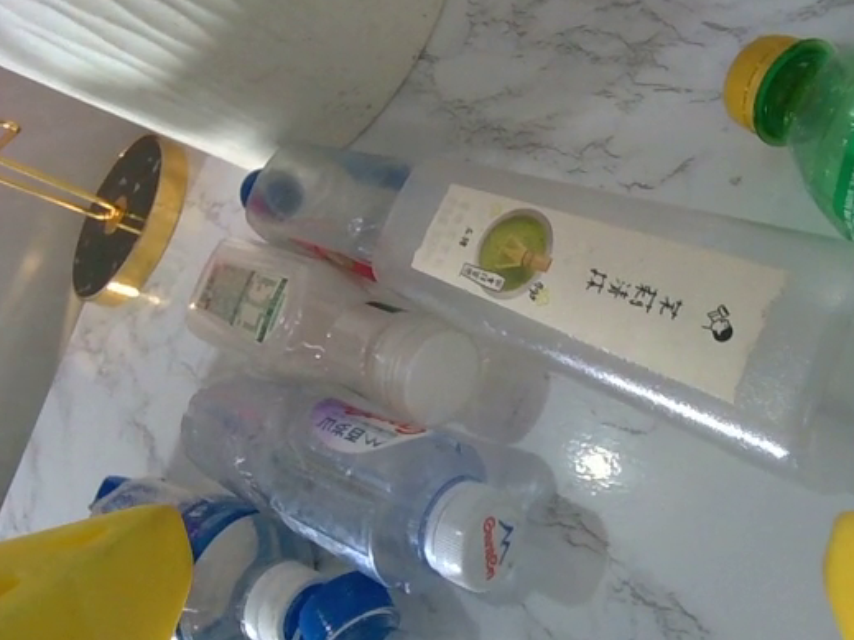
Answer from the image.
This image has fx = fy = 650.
Prompt: Which direction would be a mistaken instruction for sliding from the yellow cap seen at x=754, y=61 over to the blue cap seen at x=348, y=616 in this image, right or left?
Response: right

Prompt: Put a dot at the midpoint of the blue cap seen at x=348, y=616 and the yellow cap seen at x=754, y=61: is the yellow cap seen at x=754, y=61 to the dot's left or right?
Response: right

